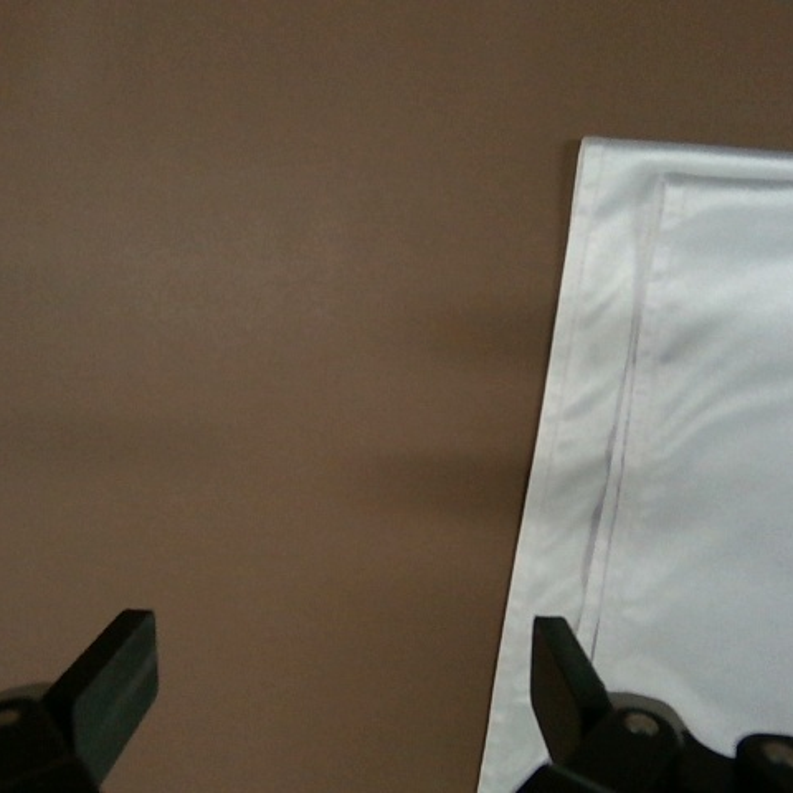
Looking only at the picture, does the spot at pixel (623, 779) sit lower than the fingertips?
Yes

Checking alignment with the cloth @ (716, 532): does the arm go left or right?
right

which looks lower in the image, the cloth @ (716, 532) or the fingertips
The fingertips

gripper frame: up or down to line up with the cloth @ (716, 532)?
Down

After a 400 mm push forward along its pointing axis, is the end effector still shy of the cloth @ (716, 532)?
No

